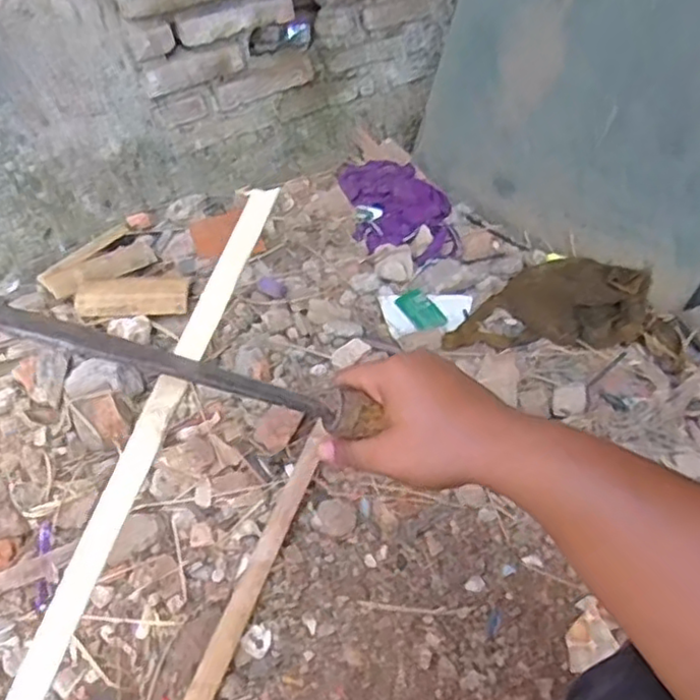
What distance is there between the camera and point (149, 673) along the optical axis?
2.654 feet

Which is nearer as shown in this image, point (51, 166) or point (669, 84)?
point (669, 84)

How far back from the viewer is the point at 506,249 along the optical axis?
1.338 metres

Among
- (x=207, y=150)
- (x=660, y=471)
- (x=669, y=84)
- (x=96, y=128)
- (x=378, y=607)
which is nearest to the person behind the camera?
(x=660, y=471)

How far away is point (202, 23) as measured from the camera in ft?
4.101

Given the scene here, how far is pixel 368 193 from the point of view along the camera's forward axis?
142.5cm

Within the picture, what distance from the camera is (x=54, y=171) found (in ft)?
4.113

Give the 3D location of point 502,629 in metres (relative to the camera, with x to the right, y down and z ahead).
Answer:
(0.185, 0.339, 0.831)

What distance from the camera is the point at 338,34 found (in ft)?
4.612

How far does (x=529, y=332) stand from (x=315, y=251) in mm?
440

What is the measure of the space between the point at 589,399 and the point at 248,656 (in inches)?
23.52

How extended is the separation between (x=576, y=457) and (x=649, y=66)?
98.2 centimetres

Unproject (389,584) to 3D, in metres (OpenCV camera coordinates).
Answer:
(0.050, 0.299, 0.872)

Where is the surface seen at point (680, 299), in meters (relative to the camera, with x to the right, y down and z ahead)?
(0.537, -0.082, 1.111)

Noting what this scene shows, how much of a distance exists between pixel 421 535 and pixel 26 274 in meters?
0.919

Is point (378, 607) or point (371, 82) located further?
point (371, 82)

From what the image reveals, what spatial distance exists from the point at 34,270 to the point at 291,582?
844 millimetres

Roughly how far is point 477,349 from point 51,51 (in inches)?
34.14

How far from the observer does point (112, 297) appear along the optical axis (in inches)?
46.92

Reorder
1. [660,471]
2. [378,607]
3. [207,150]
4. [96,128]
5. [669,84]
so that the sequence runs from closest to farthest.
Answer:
[660,471], [378,607], [669,84], [96,128], [207,150]

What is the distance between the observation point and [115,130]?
1263 millimetres

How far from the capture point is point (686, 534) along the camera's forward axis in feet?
1.087
